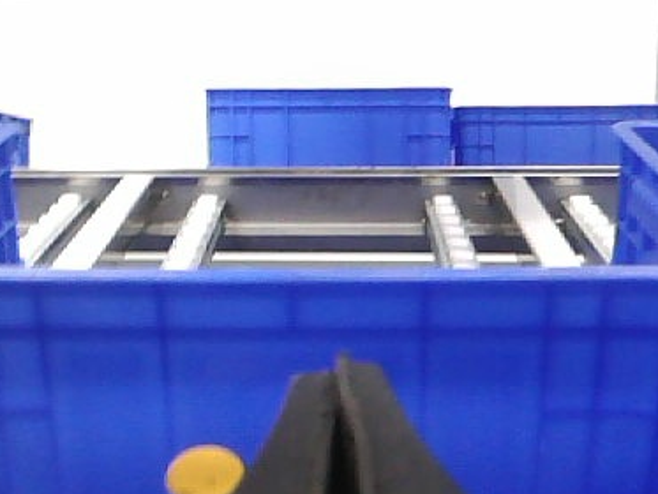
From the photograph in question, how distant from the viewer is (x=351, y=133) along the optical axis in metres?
1.235

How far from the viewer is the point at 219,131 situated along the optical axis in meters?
1.247

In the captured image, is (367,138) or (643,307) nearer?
(643,307)

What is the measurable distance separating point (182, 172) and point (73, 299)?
58.6 centimetres

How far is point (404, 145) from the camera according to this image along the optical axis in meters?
1.234

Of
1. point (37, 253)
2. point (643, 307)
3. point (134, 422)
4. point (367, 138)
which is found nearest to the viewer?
point (643, 307)

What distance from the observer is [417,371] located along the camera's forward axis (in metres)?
0.451

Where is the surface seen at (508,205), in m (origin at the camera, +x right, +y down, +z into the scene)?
(0.186, -0.043, 0.893)

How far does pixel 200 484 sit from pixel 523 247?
62.6 cm

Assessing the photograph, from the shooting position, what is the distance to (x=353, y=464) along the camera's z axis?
3.58 inches

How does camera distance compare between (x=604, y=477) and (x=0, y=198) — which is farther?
(x=0, y=198)

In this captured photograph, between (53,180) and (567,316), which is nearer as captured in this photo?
(567,316)

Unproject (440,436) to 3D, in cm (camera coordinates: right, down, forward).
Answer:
(5.9, 10.0, 46.5)

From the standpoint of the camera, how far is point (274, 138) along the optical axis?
1245mm

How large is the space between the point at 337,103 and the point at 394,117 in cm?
8.4

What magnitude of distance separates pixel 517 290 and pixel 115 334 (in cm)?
20.7

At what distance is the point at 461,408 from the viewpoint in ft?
1.503

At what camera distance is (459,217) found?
36.77 inches

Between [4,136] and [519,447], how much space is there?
0.464 metres

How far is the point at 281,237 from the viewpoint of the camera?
1002mm

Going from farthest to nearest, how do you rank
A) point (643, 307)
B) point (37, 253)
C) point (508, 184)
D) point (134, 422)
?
point (508, 184)
point (37, 253)
point (134, 422)
point (643, 307)

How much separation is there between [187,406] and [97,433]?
0.053 m

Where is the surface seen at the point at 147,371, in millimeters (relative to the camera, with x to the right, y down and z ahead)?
(-95, 65, 458)
